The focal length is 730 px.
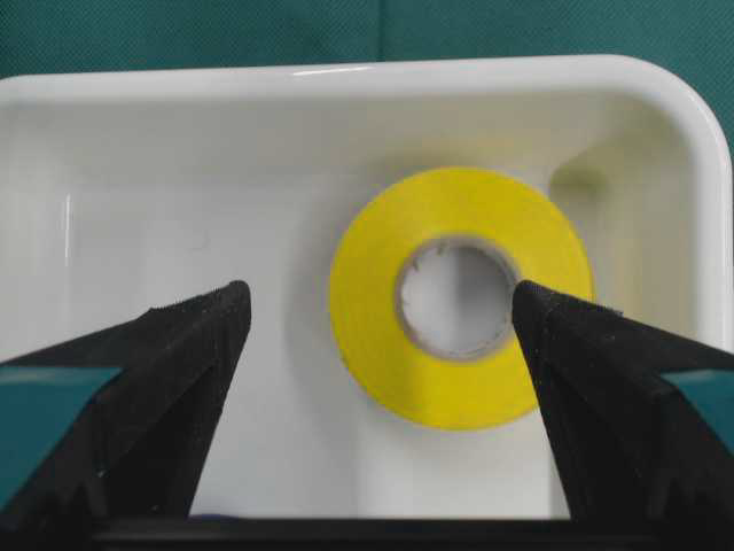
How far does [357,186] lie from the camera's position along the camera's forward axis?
231 mm

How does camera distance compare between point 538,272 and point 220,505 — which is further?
point 220,505

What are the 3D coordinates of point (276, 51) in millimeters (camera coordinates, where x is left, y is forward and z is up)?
(26, 239, 72)

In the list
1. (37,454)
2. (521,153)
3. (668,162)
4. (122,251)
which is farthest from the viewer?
(122,251)

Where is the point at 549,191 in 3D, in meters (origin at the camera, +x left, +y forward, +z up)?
(-0.059, 0.223, 0.024)

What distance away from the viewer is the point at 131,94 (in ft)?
0.665

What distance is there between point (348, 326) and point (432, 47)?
0.093 metres

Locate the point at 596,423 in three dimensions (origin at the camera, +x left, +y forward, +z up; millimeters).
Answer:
(-44, 132, -28)

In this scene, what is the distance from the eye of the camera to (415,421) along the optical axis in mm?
206

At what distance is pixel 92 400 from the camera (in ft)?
0.313

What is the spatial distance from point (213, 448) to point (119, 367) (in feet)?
0.438

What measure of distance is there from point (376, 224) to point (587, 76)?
69 millimetres

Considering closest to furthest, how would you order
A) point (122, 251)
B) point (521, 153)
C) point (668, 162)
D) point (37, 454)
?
point (37, 454) → point (668, 162) → point (521, 153) → point (122, 251)

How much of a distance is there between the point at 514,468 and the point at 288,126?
12.2 centimetres

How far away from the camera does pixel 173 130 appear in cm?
21.5

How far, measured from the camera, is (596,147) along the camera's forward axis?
0.208 m

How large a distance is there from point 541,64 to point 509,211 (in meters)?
0.041

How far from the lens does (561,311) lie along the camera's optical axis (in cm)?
13.5

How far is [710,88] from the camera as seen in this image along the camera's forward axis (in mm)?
218

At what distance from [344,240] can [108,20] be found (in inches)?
4.63

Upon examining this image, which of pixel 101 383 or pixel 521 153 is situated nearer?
pixel 101 383

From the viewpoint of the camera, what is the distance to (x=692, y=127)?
180 mm

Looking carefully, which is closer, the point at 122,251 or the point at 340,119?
the point at 340,119
